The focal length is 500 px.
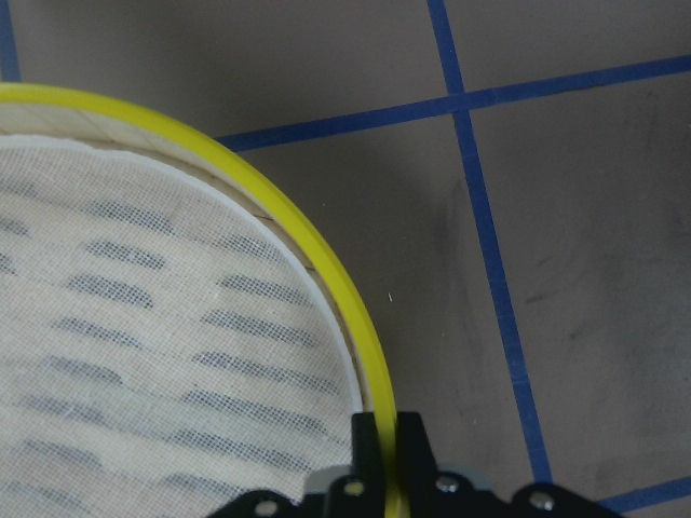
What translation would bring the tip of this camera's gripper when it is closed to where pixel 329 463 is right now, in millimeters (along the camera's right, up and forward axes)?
(-20, -22, 37)

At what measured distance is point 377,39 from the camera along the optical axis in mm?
285

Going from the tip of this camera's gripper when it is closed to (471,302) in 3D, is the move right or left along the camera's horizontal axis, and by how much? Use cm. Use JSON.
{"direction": "right", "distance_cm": 5.5}

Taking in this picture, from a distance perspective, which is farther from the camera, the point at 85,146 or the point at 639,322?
the point at 639,322

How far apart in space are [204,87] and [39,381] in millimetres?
169

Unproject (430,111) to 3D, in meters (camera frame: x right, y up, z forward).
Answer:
(0.044, 0.082, 0.284)

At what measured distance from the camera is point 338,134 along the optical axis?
279mm

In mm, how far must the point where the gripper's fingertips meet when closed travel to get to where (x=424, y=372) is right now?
115

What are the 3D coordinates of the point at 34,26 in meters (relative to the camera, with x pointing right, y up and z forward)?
(-0.174, 0.126, 0.271)

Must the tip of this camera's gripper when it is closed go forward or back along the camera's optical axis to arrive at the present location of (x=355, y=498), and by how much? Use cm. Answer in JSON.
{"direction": "back", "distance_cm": 5.1}

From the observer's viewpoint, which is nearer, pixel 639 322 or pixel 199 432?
pixel 199 432

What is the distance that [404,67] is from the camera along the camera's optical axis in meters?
0.28

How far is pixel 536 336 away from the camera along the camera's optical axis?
0.909ft

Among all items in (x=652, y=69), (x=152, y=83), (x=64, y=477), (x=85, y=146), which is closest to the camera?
(x=85, y=146)

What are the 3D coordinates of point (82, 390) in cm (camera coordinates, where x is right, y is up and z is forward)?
(-12.4, -6.2, 22.8)

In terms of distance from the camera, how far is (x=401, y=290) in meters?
0.27

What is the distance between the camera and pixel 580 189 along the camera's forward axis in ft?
0.94

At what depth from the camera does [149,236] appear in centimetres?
21.6

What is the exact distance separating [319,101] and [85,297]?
15.6cm

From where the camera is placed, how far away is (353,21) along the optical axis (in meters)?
0.28

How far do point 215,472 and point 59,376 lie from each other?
0.09 meters

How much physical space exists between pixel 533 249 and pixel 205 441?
0.20 m

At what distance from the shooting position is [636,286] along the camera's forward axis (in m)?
0.28

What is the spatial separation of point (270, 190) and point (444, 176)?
5.87 inches

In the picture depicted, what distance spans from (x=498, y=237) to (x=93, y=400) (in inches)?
8.70

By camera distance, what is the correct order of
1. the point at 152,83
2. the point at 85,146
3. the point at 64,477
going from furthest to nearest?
1. the point at 152,83
2. the point at 64,477
3. the point at 85,146

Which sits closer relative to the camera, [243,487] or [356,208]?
[243,487]
